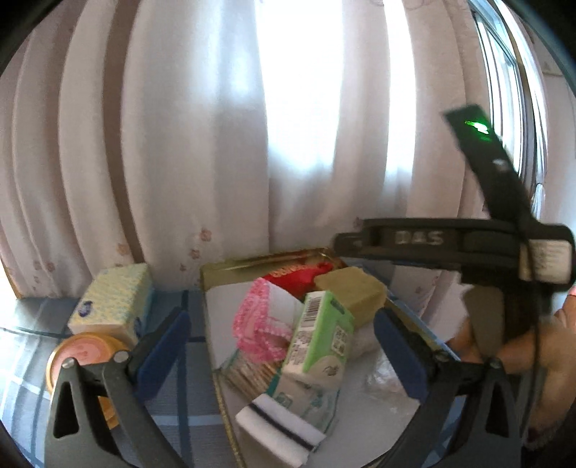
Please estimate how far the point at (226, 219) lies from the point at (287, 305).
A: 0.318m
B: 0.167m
B
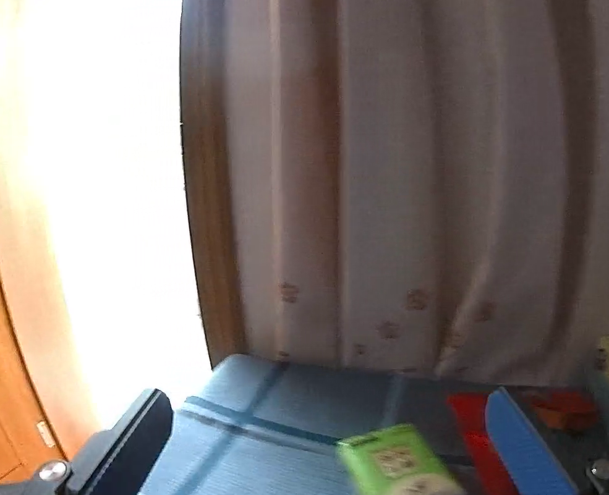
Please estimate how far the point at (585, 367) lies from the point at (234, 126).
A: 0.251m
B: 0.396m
B
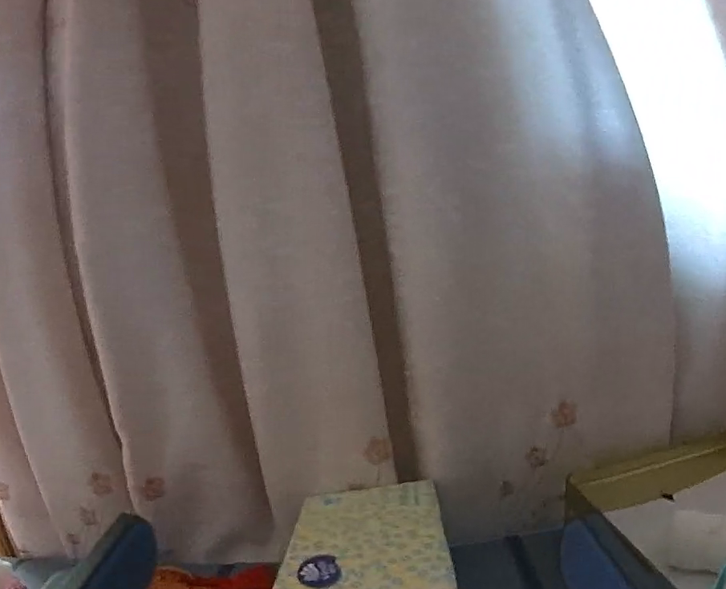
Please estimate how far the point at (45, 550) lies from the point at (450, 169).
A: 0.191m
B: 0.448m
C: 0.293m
B
